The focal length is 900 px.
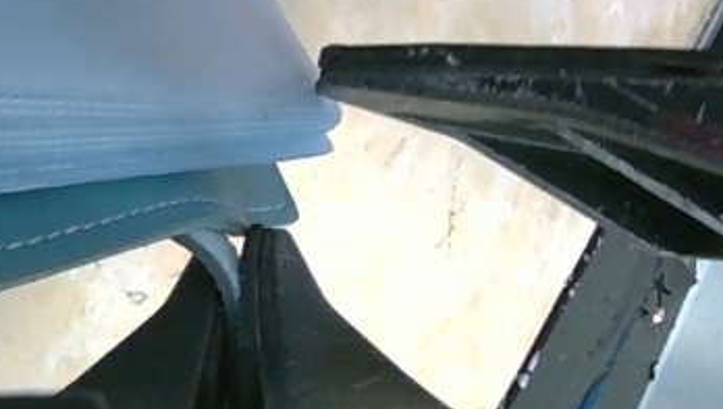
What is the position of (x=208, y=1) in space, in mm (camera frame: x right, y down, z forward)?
(-23, -30, 129)

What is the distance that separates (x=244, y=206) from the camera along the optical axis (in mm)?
134

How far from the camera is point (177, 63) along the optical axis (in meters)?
0.114

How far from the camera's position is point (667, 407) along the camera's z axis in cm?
52.9

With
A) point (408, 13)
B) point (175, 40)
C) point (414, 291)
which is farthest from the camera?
point (414, 291)

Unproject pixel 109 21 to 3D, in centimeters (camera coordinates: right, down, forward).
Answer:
(-3.0, -2.2, 10.4)

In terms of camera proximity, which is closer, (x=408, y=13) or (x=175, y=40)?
(x=175, y=40)

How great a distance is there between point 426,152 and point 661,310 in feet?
0.793

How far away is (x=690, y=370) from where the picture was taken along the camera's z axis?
555mm

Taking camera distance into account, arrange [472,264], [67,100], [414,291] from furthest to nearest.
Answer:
[472,264]
[414,291]
[67,100]

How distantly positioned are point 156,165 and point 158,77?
0.037 feet

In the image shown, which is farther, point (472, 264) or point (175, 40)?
point (472, 264)

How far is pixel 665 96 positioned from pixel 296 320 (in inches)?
2.44

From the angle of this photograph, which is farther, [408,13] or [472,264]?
[472,264]

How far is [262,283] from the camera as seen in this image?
0.389 ft

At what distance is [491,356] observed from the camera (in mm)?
344

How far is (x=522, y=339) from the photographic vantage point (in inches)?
14.33

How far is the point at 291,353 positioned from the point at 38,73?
0.039 meters

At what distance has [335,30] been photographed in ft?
0.758

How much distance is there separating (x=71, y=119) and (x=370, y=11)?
0.521 ft

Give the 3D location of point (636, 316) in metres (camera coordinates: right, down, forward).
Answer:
(0.129, 0.052, 0.452)

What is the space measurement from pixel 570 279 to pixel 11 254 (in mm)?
329

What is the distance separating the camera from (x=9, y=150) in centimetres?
8.7
